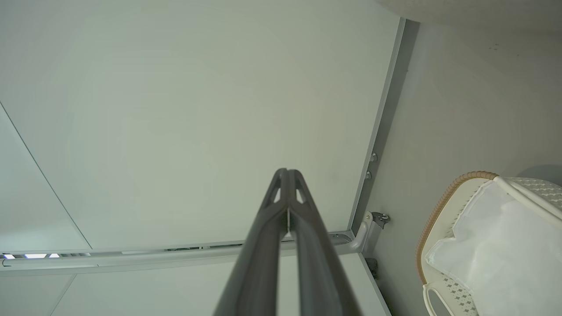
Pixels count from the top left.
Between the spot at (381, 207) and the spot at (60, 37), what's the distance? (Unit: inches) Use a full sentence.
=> The spot at (60, 37) lies at a distance from the spot at (381, 207) of about 45.1 in.
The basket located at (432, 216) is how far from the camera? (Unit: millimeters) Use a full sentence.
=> The distance from the camera to the basket located at (432, 216) is 416 mm.
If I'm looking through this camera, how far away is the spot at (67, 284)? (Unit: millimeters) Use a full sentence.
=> The spot at (67, 284) lies at roughly 729 mm from the camera.
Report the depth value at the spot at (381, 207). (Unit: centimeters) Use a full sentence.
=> The estimated depth of the spot at (381, 207) from the camera is 84.9 cm.
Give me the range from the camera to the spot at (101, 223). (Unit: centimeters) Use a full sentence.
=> The range from the camera to the spot at (101, 223) is 84.2 cm.
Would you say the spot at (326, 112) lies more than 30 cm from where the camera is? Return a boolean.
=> True
